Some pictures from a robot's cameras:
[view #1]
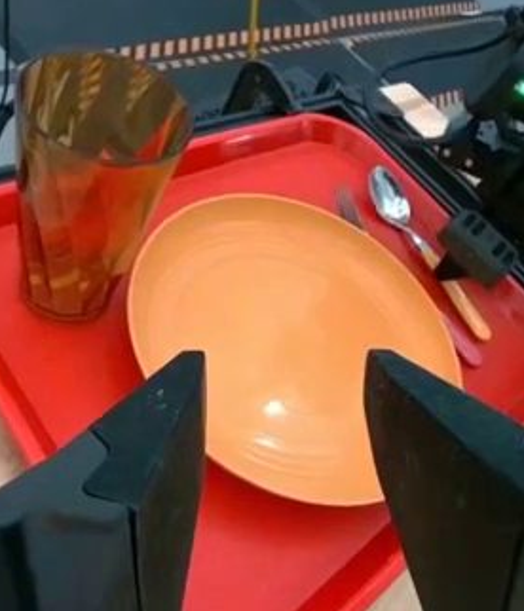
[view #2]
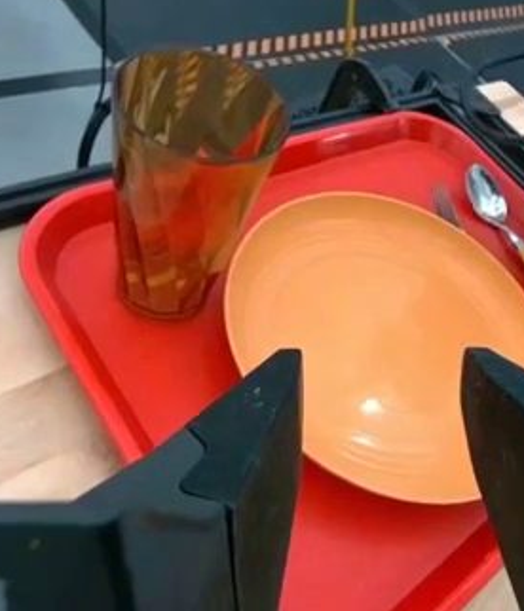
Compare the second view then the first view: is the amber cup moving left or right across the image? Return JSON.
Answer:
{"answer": "left"}
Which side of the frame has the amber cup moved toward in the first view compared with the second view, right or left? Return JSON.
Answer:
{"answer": "left"}
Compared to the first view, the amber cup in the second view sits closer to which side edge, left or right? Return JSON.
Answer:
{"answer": "right"}
